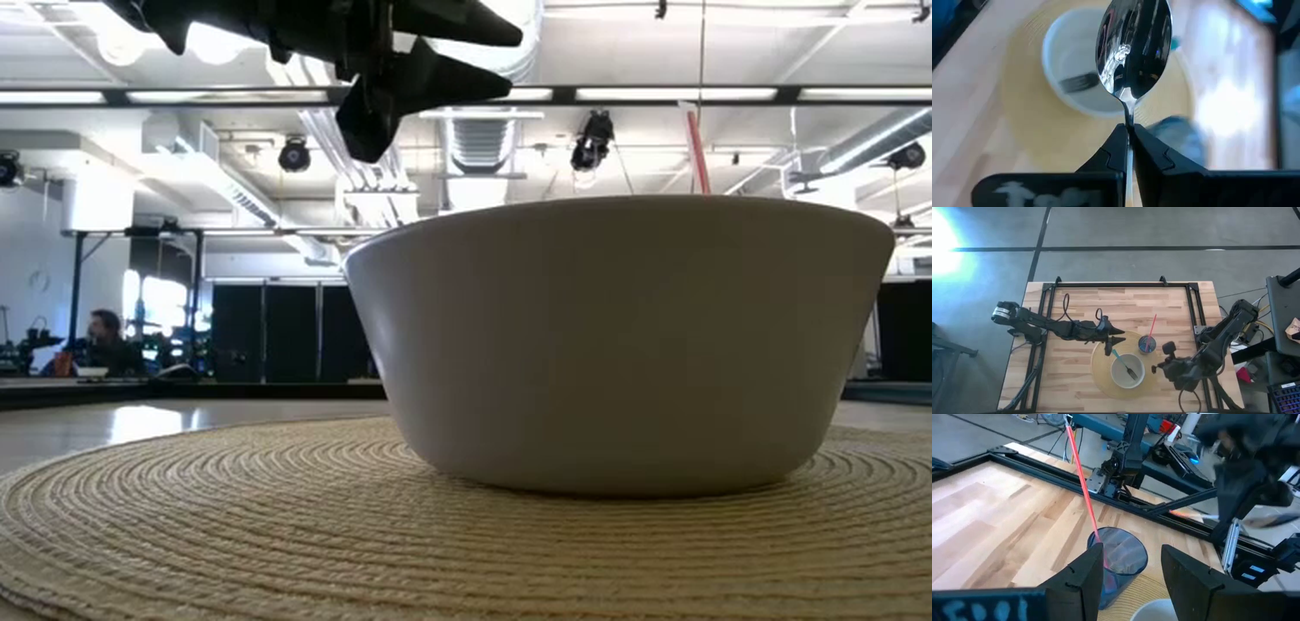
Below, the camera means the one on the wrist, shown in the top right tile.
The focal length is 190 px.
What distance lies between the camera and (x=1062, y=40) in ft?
0.965

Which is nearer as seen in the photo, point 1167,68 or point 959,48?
point 959,48

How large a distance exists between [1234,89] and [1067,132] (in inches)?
17.47

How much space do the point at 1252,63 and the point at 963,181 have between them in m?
0.710

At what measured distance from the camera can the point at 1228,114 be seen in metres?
0.455

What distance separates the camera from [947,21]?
0.256 m

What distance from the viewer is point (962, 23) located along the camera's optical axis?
0.263 m

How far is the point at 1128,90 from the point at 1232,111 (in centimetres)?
46.0

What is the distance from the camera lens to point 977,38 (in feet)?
0.886

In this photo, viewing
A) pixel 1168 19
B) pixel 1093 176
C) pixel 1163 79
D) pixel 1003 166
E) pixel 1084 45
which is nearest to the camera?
pixel 1093 176

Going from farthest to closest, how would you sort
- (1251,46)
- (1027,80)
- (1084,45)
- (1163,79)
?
(1251,46)
(1163,79)
(1084,45)
(1027,80)

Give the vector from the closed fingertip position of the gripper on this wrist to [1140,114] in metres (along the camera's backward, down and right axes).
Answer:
(-0.241, 0.005, 0.036)

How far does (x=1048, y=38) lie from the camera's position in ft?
0.833

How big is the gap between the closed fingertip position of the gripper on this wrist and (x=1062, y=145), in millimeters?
201

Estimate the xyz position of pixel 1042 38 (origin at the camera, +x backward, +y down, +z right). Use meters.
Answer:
(-0.309, -0.106, -0.120)

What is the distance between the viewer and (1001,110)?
26.1 centimetres

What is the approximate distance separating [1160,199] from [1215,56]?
0.512 metres

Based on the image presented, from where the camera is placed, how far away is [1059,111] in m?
0.292

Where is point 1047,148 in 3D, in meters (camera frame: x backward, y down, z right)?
(-0.273, 0.067, -0.099)

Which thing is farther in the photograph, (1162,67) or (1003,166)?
(1003,166)

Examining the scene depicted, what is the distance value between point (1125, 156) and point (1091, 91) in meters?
0.255

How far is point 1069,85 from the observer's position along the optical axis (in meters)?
0.303

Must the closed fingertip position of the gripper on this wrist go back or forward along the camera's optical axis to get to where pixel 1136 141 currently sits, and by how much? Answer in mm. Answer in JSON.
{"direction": "back", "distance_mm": 21}

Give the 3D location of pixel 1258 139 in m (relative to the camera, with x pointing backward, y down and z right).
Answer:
(-0.479, 0.098, 0.372)

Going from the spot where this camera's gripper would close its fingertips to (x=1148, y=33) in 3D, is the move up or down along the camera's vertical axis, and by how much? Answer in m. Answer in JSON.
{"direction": "up", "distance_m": 0.055}

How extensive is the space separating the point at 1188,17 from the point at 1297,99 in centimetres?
43.5

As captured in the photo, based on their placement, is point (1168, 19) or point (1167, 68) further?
point (1167, 68)
